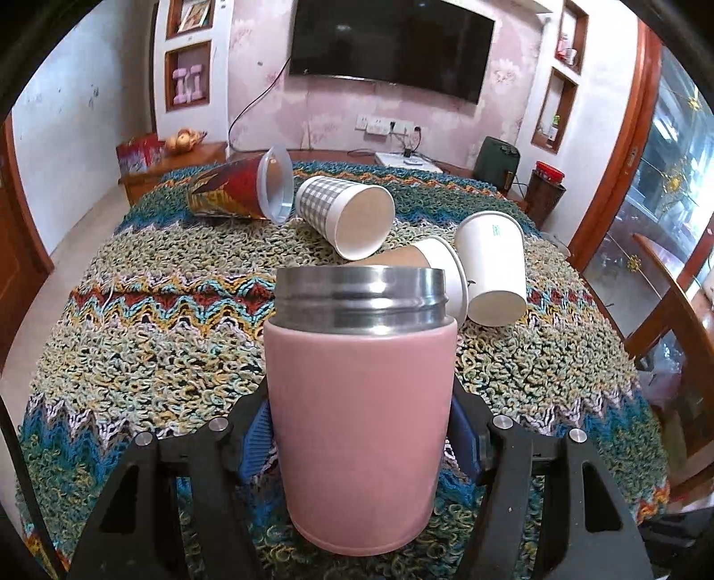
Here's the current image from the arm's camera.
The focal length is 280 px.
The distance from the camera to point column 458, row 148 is 150.1 cm.
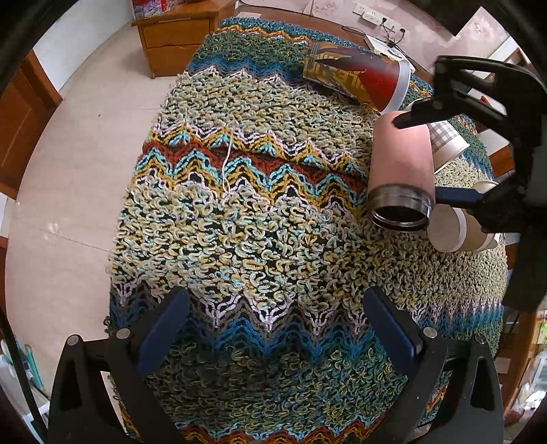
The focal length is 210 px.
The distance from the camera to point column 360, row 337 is 16.2 cm.
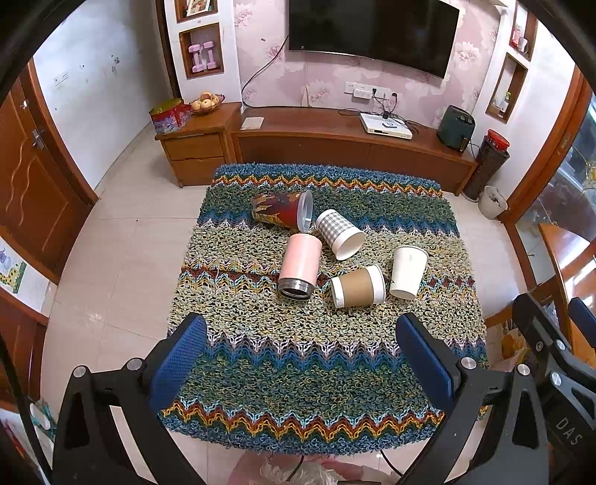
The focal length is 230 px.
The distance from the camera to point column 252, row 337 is 37.6 cm.
